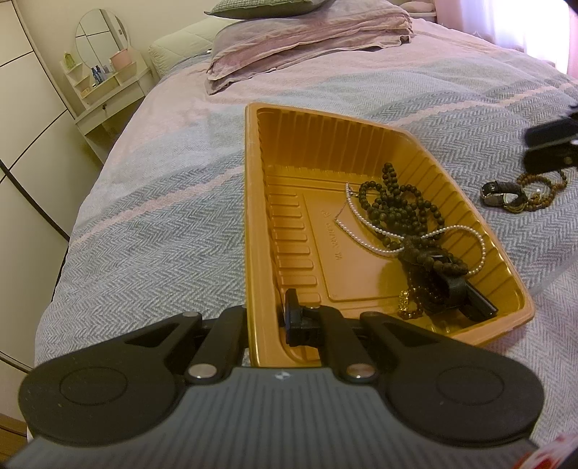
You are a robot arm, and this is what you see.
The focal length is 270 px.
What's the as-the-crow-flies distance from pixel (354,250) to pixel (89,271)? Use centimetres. 41.2
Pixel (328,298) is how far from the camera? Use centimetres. 18.9
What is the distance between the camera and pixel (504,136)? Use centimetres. 28.8
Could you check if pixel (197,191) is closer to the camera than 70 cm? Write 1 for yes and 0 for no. 1
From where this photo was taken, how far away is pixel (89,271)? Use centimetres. 36.0
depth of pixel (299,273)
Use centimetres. 19.9
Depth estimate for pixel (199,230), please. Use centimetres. 34.9
